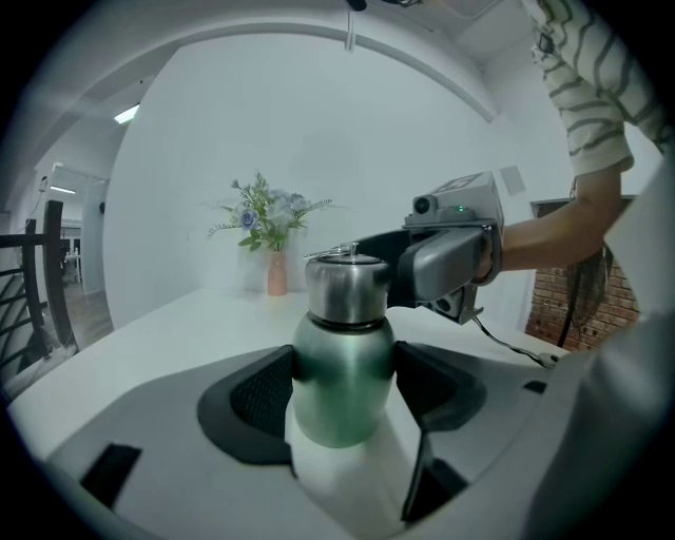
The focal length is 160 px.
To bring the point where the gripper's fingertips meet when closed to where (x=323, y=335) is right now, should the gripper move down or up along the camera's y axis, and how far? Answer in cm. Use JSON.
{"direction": "up", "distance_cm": 2.3}

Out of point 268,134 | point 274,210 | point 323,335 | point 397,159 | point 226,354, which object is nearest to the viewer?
point 323,335

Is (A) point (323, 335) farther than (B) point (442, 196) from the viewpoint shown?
No

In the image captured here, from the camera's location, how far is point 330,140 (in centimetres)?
46.4

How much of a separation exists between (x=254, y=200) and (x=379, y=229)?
0.40m

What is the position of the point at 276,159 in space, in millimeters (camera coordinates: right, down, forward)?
(-202, -353, 433)

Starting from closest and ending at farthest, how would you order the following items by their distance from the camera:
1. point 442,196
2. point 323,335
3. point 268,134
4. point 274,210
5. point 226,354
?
1. point 323,335
2. point 442,196
3. point 226,354
4. point 274,210
5. point 268,134

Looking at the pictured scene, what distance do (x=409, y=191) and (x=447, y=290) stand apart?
61.3 cm

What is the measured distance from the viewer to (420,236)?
154mm

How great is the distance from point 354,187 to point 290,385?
556 mm

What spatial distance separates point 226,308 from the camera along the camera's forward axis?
325mm

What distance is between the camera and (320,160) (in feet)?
1.53

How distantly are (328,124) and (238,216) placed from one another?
48.1cm

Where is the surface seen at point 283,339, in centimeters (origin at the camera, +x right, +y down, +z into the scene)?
(-9.9, 12.2, 25.6)

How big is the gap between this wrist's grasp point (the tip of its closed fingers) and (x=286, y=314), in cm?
27.2

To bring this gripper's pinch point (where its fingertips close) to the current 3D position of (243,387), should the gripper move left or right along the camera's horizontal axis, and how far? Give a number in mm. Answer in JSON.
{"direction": "left", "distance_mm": 43}

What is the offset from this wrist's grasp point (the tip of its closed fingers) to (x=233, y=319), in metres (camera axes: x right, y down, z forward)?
(-0.230, 0.051, 0.180)

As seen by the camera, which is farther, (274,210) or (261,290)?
(261,290)

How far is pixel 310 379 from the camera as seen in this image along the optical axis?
7.2 centimetres

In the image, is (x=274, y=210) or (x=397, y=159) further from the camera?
(x=397, y=159)

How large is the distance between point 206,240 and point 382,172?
64.3 centimetres

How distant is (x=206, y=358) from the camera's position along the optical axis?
0.561 ft

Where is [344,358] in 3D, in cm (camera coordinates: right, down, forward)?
(0.2, 4.0, 6.7)

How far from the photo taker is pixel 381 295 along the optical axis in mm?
74

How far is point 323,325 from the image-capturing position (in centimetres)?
7.2

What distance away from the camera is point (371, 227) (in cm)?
53.5

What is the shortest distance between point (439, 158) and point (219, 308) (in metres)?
0.99
